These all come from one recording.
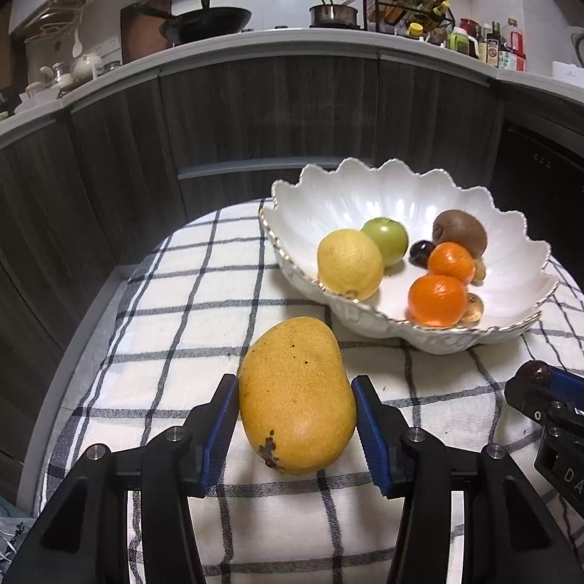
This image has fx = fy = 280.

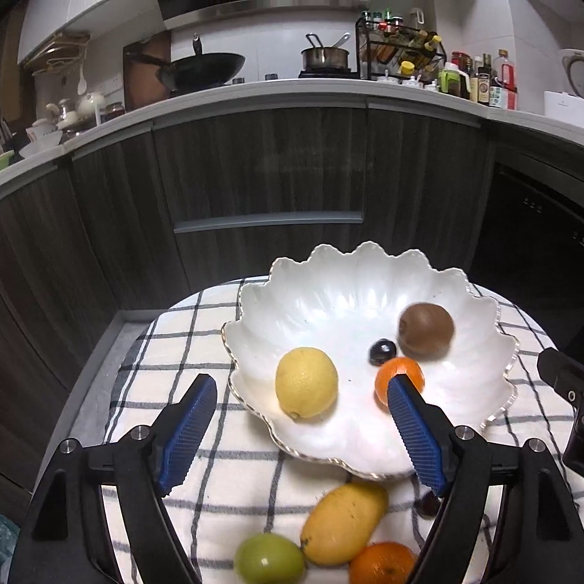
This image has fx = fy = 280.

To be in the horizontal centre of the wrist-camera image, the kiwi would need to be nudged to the left.
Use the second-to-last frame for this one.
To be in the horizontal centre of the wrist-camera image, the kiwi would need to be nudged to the left.
